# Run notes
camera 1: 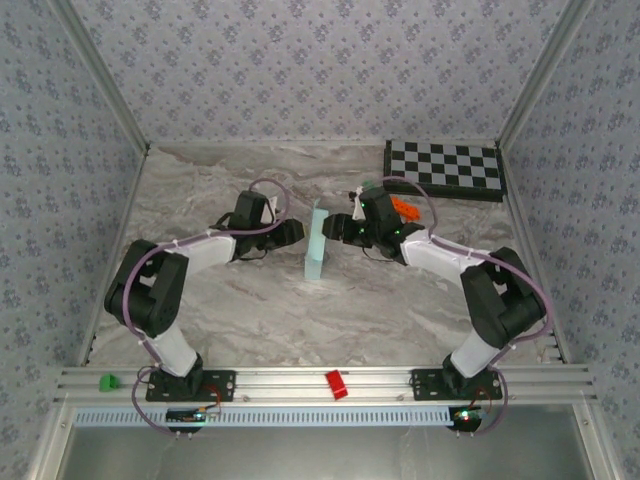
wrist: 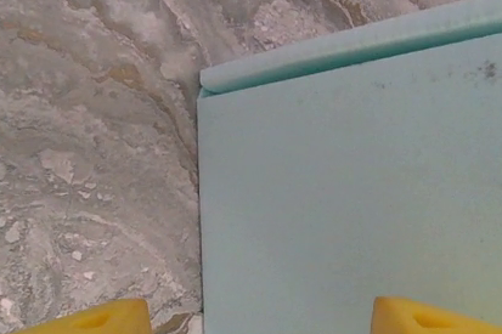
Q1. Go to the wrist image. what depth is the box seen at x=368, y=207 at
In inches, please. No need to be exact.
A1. ~4 inches.

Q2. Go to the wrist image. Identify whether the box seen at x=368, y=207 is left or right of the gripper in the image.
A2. Right.

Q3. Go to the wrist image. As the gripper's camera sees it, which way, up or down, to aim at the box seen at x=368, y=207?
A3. Up.

